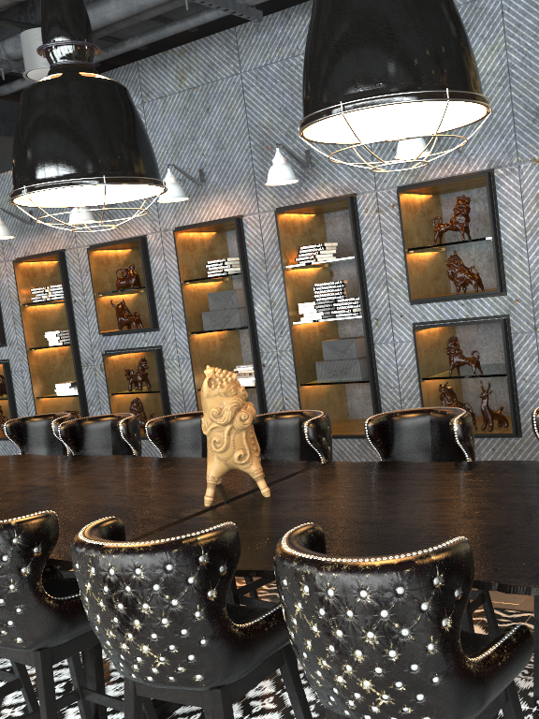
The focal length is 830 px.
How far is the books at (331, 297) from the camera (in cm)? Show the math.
Opposite edges: (314, 297), (346, 296)
Actual size ~ 25.2 cm
Size in pixels = sqrt((346 - 314)**2 + (297 - 296)**2) = 32 px
Distance = focal length * actual size / size in pixels = 830 * 25.2 / 32 = 653.6 cm
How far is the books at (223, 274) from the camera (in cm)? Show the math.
Opposite edges: (207, 274), (240, 272)
Actual size ~ 28.4 cm
Size in pixels = sqrt((240 - 207)**2 + (274 - 272)**2) = 33 px
Distance = focal length * actual size / size in pixels = 830 * 28.4 / 33 = 714.3 cm
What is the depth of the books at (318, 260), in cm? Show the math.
Opposite edges: (298, 262), (336, 258)
Actual size ~ 30.1 cm
Size in pixels = sqrt((336 - 298)**2 + (262 - 258)**2) = 38 px
Distance = focal length * actual size / size in pixels = 830 * 30.1 / 38 = 657.4 cm
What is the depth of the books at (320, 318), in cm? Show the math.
Opposite edges: (300, 319), (336, 317)
Actual size ~ 28.5 cm
Size in pixels = sqrt((336 - 300)**2 + (319 - 317)**2) = 36 px
Distance = focal length * actual size / size in pixels = 830 * 28.5 / 36 = 657.1 cm
